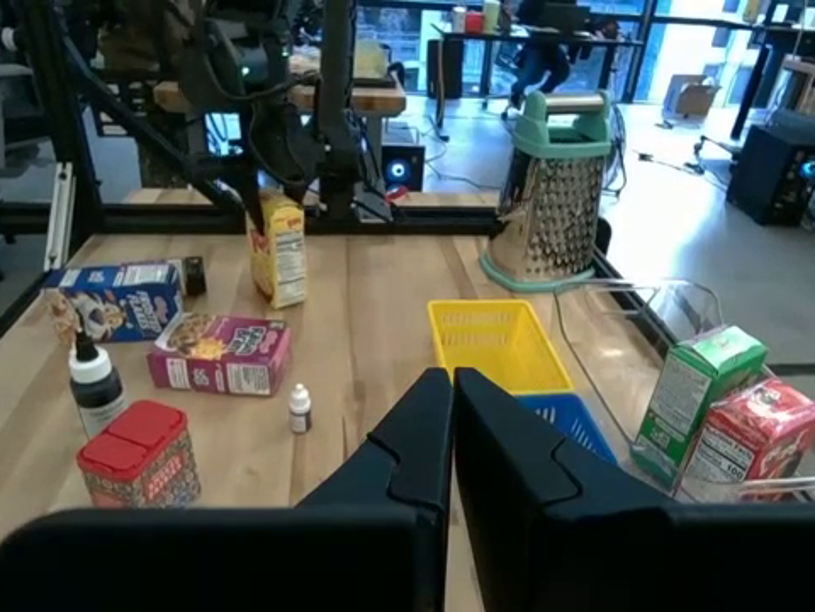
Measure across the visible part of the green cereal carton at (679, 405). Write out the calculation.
Actual span: about 14.2 cm
Edges: (636, 462), (739, 329)
Span in pixels = sqrt((739 - 636)^2 + (462 - 329)^2) = 168 px
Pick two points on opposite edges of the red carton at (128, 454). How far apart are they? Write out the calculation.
Actual span: about 7.5 cm
Edges: (77, 456), (192, 452)
Span in pixels = sqrt((192 - 77)^2 + (456 - 452)^2) = 115 px
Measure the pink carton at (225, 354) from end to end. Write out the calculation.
Actual span: about 12.3 cm
Edges: (156, 348), (287, 360)
Span in pixels = sqrt((287 - 156)^2 + (360 - 348)^2) = 132 px
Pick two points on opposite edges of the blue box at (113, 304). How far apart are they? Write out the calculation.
Actual span: about 7.9 cm
Edges: (111, 266), (116, 341)
Span in pixels = sqrt((116 - 111)^2 + (341 - 266)^2) = 75 px
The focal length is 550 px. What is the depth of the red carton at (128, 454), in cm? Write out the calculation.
Distance from the camera = focal length * actual span / span in pixels = 550 * 7.5 / 115 = 35.9 cm
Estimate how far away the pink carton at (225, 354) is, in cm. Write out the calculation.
Distance from the camera = focal length * actual span / span in pixels = 550 * 12.3 / 132 = 51.2 cm
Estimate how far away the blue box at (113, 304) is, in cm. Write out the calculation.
Distance from the camera = focal length * actual span / span in pixels = 550 * 7.9 / 75 = 57.9 cm
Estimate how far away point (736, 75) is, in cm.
403.8
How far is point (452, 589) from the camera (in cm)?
37.9
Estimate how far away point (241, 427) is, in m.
0.496
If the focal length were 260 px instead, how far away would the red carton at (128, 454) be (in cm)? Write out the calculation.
Distance from the camera = focal length * actual span / span in pixels = 260 * 7.5 / 115 = 17.0 cm
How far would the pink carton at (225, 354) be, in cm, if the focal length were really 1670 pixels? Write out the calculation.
Distance from the camera = focal length * actual span / span in pixels = 1670 * 12.3 / 132 = 155.6 cm
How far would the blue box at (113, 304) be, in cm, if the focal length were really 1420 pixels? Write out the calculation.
Distance from the camera = focal length * actual span / span in pixels = 1420 * 7.9 / 75 = 149.6 cm
